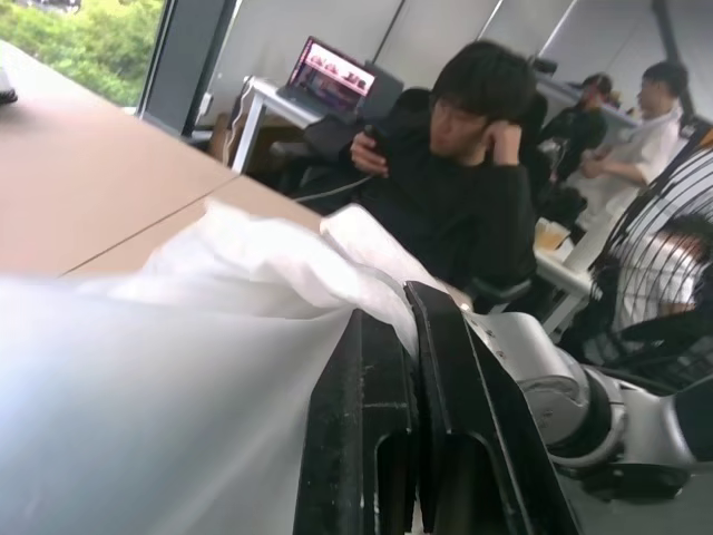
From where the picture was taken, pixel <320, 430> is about 61 mm away.
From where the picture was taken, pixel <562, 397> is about 256 mm away.
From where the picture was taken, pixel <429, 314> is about 78 mm away.
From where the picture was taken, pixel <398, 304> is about 81 mm away.
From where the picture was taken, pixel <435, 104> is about 906 mm away.
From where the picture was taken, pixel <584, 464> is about 266 mm away.
